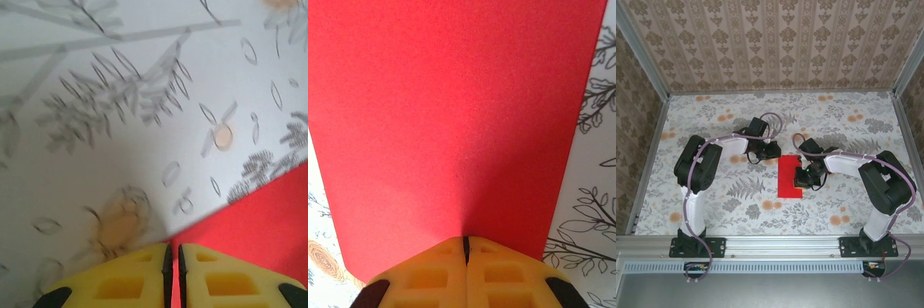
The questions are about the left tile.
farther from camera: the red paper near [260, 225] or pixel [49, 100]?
the red paper near [260, 225]

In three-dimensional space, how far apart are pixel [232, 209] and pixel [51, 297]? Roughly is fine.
about 7 centimetres

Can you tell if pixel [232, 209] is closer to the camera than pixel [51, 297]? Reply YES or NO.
NO

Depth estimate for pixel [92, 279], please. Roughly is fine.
about 7 centimetres

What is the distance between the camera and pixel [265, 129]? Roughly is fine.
about 11 centimetres

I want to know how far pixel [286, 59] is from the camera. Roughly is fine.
about 12 centimetres

